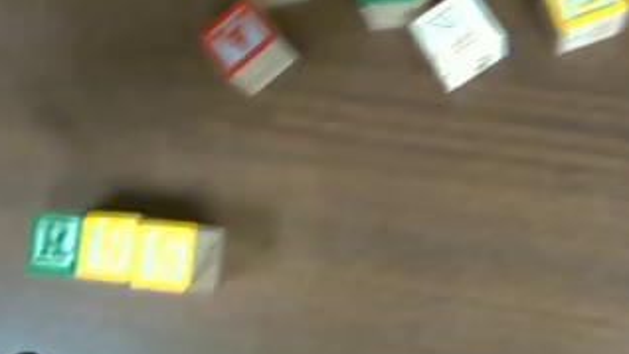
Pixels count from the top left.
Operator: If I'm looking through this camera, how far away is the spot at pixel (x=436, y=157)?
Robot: 31.4 cm
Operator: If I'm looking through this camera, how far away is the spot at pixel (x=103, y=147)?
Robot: 37.2 cm
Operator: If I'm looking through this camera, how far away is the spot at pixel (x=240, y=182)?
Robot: 34.3 cm
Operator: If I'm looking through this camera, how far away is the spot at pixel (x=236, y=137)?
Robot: 34.8 cm
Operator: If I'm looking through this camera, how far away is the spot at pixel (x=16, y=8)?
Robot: 40.7 cm
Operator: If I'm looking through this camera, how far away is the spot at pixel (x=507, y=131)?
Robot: 30.4 cm
